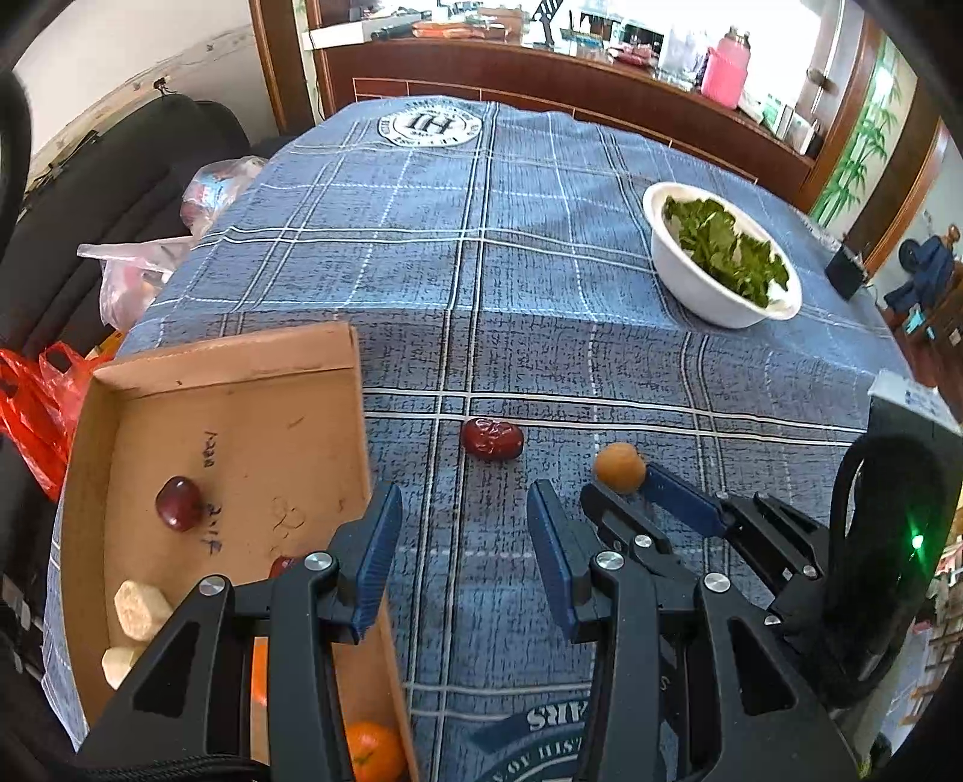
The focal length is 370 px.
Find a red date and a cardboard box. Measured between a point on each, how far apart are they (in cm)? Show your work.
Red date: pixel (486, 438), depth ≈ 17.6 cm
Cardboard box: pixel (259, 416), depth ≈ 18.8 cm
Gap in the image plane ≈ 12.7 cm
Depth gap = 18.8 - 17.6 = 1.2 cm
Distance = sqrt(gap in the image plane^2 + depth gap^2) = sqrt(12.7^2 + 1.2^2) = 12.8 cm
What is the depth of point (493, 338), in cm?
21.5
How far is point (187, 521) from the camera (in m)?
0.144
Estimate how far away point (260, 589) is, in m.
0.070
